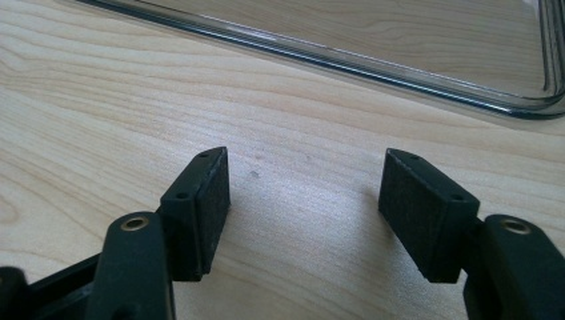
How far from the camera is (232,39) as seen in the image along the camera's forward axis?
5.88 inches

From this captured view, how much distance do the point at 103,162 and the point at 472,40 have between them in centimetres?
18.4

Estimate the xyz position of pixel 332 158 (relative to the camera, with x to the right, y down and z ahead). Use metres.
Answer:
(0.020, -0.001, 0.115)

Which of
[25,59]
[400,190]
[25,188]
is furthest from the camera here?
[25,59]

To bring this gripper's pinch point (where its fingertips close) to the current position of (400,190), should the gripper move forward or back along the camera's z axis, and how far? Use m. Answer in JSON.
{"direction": "back", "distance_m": 0.030}

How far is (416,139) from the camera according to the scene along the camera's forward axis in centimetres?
11.9

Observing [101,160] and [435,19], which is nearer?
[101,160]

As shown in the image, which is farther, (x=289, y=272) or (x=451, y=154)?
(x=451, y=154)

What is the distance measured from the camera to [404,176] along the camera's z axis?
0.265ft

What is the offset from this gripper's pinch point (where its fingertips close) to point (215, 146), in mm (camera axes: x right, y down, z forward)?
(-36, -12, 5)

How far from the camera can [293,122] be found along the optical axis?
124 mm

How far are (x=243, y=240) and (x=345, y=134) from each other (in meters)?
0.06

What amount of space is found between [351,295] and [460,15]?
16.0cm

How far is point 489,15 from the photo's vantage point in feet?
0.52

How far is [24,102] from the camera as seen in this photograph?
0.13 m

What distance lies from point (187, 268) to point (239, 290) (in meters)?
0.03

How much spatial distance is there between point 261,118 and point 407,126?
6.2cm

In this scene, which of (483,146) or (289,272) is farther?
(483,146)

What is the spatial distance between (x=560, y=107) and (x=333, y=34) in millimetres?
105

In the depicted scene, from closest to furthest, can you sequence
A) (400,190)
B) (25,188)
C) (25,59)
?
(400,190), (25,188), (25,59)

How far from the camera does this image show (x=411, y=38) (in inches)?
5.89

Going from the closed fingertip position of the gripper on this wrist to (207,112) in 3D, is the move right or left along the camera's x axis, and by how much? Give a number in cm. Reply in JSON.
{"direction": "left", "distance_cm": 4.1}

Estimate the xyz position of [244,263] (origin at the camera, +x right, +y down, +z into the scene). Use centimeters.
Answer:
(-1.2, 3.4, 9.5)

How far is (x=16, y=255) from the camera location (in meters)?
0.10

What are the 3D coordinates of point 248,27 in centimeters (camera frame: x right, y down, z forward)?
(-1.8, -7.0, 15.4)

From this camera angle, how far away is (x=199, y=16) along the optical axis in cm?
15.8

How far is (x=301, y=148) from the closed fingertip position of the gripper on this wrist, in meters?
0.01
